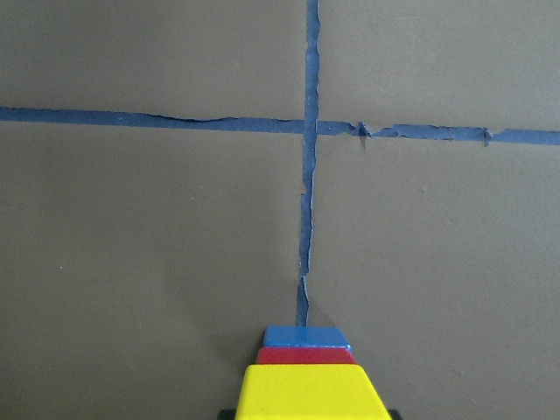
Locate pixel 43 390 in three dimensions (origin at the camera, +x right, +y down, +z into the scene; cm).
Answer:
(-16.0, 12.1, 27.4)

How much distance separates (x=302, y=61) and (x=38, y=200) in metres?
0.210

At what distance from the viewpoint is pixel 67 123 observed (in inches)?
11.31

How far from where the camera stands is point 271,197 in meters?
0.285

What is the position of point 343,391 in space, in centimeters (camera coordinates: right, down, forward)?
(2.5, 7.2, 16.4)

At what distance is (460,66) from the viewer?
0.962 feet

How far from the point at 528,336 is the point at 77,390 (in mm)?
310

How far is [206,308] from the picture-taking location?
279 millimetres

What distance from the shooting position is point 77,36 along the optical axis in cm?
29.2

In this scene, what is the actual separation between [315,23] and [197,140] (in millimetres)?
121

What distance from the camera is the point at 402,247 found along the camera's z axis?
28.3 cm

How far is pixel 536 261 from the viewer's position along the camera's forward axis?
283 millimetres

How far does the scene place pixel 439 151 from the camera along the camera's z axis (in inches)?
11.35

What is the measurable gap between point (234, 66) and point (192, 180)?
8.8cm

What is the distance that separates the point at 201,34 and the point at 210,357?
0.747ft

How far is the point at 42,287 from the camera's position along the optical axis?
0.915 ft

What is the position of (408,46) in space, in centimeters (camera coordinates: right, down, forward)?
(9.2, -12.0, 29.4)

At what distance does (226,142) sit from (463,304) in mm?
200
